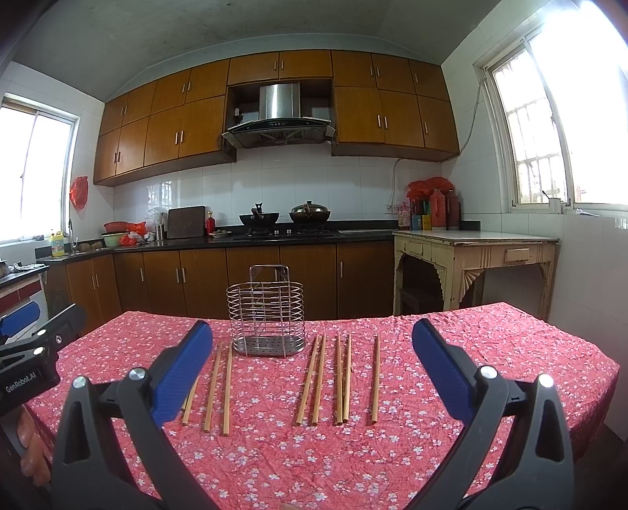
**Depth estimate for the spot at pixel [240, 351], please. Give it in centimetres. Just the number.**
41.8

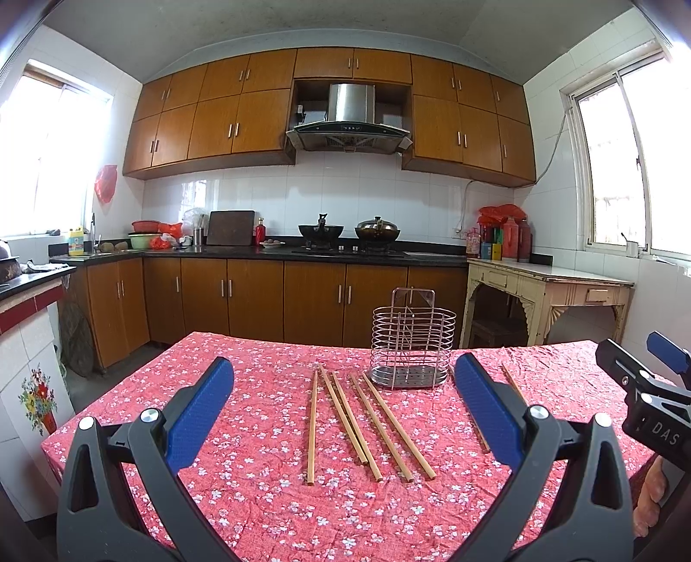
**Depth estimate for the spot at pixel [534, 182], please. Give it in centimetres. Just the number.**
165.7

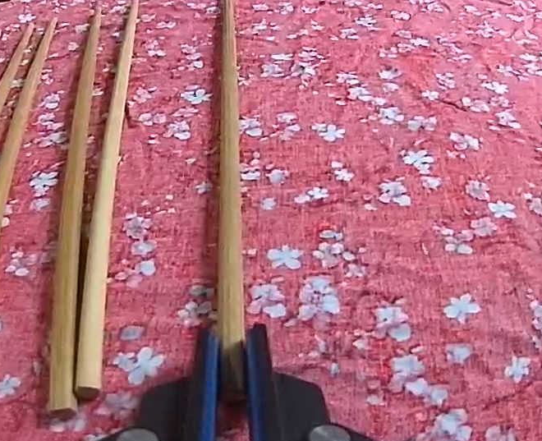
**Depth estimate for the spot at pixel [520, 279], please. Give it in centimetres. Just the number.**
14.1

